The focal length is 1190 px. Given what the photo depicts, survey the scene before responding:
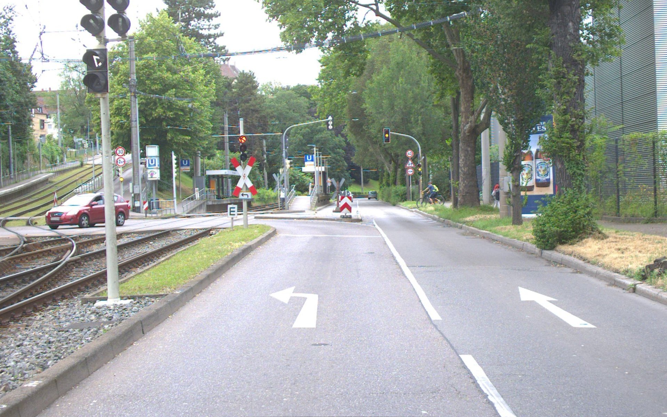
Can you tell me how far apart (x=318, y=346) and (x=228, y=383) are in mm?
2144

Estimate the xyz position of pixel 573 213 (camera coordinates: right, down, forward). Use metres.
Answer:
(4.90, 0.10, 24.35)

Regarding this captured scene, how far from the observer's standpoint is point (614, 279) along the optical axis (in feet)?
61.4

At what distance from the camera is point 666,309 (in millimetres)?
14781

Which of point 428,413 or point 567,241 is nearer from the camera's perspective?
point 428,413

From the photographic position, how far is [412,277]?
19.4 metres

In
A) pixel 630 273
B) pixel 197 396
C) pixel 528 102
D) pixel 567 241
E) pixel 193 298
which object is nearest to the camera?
pixel 197 396

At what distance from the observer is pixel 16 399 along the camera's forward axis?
7824mm

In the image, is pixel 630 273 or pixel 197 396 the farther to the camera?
pixel 630 273

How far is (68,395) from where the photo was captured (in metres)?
8.60

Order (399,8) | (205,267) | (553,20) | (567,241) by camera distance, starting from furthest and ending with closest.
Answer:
(399,8) → (553,20) → (567,241) → (205,267)

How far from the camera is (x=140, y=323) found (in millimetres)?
11997

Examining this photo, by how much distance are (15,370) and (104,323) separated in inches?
157

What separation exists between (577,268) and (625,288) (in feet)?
13.2

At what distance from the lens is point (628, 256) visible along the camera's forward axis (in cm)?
2055

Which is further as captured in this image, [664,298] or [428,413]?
[664,298]

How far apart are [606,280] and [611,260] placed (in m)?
1.60

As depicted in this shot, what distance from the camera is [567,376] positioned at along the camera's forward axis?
9.55m

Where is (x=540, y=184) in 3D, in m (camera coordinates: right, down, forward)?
(6.39, -0.73, 36.88)

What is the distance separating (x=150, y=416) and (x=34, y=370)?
1977 mm

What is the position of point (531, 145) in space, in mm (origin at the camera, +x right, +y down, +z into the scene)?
(5648, -1800, 34086)

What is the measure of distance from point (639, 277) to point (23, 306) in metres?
8.83

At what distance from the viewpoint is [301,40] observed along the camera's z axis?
145ft
